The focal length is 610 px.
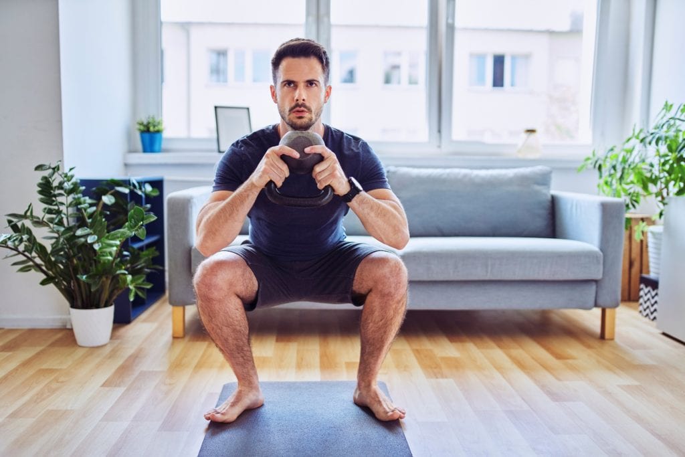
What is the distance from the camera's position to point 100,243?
240cm

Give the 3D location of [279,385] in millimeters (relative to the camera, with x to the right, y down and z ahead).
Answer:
(-220, 545, 2109)

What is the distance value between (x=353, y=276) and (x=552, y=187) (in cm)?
234

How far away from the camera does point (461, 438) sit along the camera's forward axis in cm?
171

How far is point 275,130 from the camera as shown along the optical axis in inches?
78.0

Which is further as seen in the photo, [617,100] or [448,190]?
[617,100]

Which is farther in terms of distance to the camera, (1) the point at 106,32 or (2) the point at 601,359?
(1) the point at 106,32

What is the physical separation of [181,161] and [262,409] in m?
2.10

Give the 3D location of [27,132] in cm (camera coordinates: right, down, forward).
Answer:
(-140, -43, 269)

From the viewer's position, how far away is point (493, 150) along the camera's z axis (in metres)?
3.82

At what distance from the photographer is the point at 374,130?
12.6 feet

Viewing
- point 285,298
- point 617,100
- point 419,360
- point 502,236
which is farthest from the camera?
point 617,100

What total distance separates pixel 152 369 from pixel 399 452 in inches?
43.2

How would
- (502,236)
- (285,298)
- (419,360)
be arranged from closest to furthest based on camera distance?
(285,298)
(419,360)
(502,236)

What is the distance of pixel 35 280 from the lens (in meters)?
2.79

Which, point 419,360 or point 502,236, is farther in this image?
point 502,236

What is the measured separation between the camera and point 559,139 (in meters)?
3.91

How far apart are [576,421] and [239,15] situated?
2998 mm

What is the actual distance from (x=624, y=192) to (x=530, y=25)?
4.29 feet

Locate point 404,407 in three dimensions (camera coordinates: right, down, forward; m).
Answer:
(0.20, 0.57, 1.94)

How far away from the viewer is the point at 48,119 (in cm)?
269

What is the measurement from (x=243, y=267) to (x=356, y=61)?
91.3 inches

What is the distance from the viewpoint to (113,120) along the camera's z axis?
3344mm
